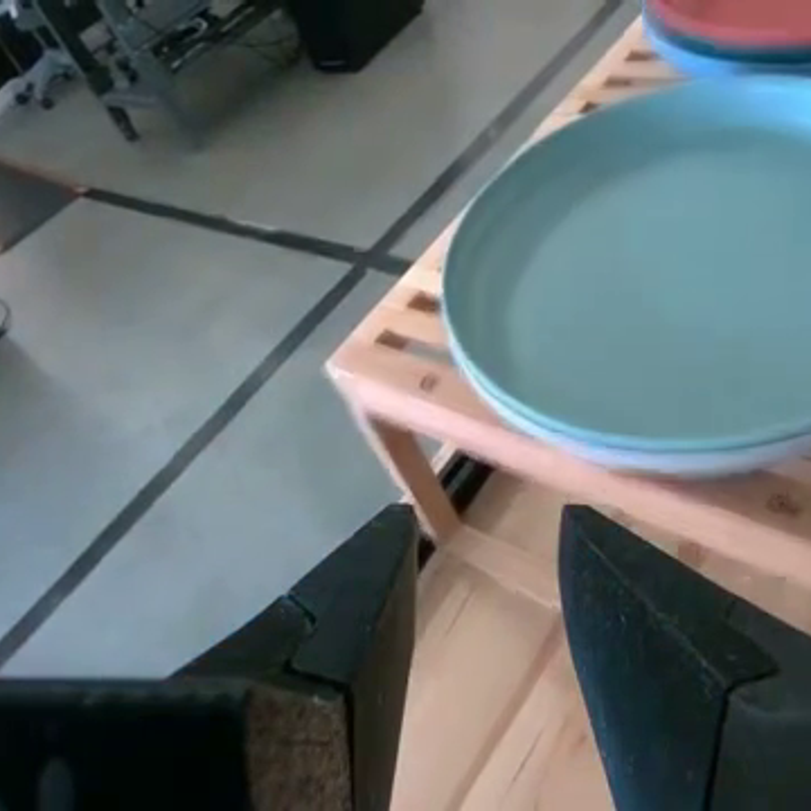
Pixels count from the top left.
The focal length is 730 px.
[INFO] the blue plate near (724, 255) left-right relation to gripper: right
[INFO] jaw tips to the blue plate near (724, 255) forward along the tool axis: 7.3 inches
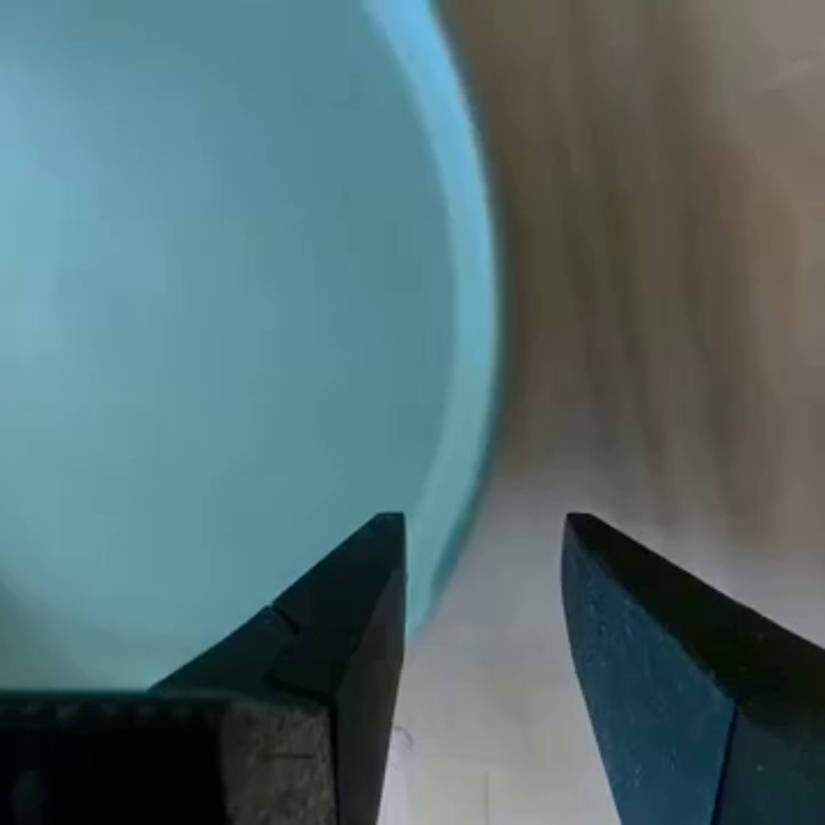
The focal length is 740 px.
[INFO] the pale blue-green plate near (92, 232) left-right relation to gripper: left
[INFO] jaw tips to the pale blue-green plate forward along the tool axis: 2.2 inches
